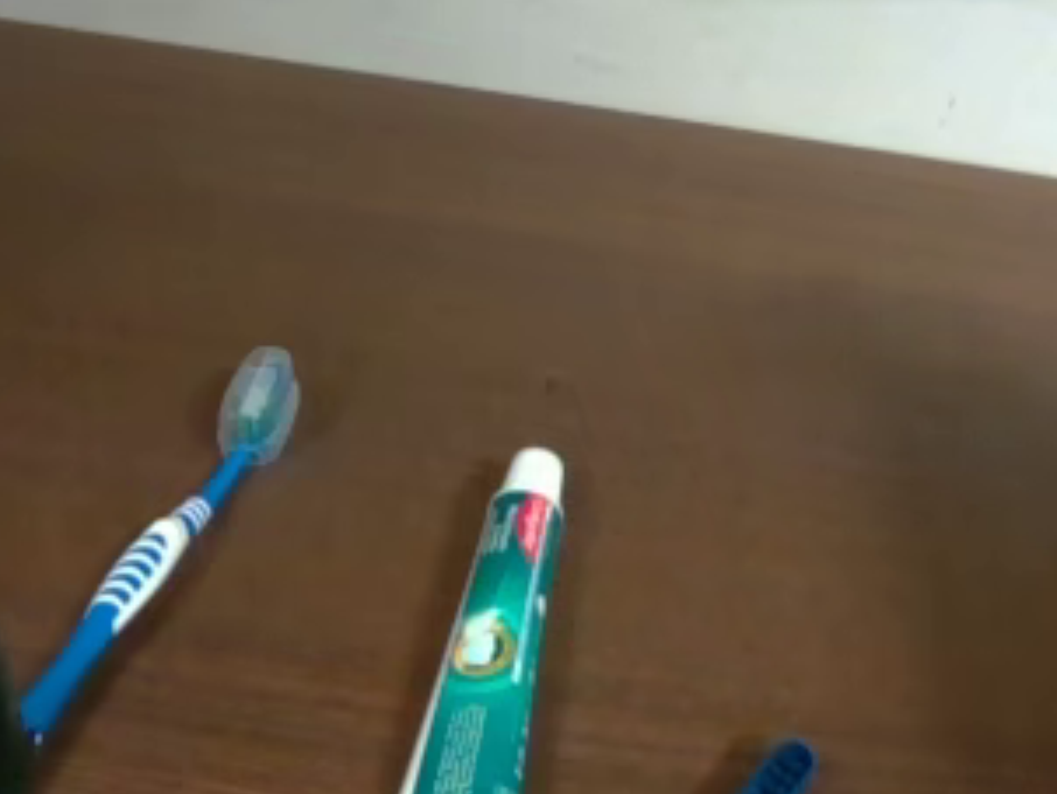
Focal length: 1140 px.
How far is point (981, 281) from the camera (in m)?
0.511
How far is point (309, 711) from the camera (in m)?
0.281
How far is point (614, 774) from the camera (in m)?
0.276
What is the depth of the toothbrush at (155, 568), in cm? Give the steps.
Physical size ≈ 12.8 cm
Endpoints: (44, 739), (289, 364)
Apparent size = √((289 − 44)² + (739 − 364)²) = 448 px
Distance = focal length × physical size / apparent size = 1140 × 12.8 / 448 = 32.6 cm
